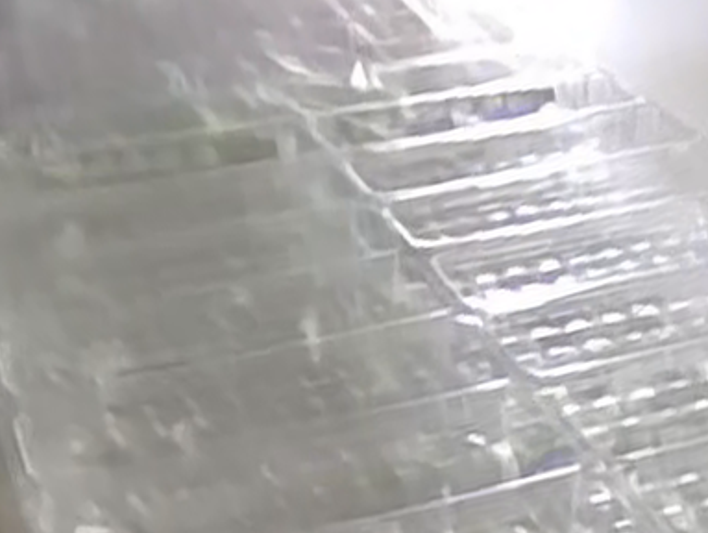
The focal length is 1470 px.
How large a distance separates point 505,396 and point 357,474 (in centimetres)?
5.7

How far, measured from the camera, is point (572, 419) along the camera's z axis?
1.711ft

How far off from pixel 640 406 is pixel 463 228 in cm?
13.7

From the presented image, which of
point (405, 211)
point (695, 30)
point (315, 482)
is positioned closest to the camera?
point (315, 482)

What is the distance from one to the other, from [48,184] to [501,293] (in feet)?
0.739

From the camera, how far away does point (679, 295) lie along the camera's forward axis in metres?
0.594

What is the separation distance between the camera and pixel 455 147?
704 mm

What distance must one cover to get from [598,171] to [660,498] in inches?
8.68

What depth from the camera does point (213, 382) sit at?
0.553 metres

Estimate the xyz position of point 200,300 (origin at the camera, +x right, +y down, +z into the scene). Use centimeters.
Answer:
(-6.1, 1.3, 58.6)

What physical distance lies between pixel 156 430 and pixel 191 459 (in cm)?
3.0

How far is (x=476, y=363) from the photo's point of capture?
1.803ft

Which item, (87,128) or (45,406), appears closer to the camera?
(45,406)

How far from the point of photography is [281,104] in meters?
0.704

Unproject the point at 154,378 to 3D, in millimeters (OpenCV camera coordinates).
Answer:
(-75, 42, 555)

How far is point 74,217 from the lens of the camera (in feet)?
2.157

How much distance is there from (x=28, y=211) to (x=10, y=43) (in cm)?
19.0

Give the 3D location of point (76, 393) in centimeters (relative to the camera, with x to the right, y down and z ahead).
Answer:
(-10.4, 4.7, 55.8)

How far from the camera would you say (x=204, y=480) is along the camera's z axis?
0.500m

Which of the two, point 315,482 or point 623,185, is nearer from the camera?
point 315,482

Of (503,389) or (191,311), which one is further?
(191,311)

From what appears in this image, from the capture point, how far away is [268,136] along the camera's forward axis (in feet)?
2.330

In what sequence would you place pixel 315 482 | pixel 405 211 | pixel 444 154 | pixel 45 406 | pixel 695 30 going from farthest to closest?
1. pixel 695 30
2. pixel 444 154
3. pixel 405 211
4. pixel 45 406
5. pixel 315 482
